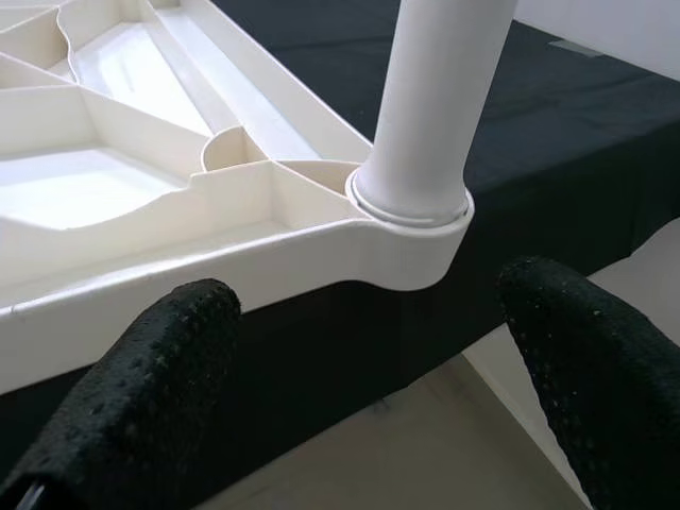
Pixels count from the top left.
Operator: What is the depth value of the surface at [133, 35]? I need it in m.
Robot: 0.389 meters.
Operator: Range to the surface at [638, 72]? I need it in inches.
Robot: 18.7 inches.
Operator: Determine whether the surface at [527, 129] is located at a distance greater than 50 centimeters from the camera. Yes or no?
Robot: No.
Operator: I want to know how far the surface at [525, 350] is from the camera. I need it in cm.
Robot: 9.0 centimeters.
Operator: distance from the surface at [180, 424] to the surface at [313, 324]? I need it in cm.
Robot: 13.6 centimeters.
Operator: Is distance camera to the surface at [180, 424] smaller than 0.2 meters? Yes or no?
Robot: Yes.
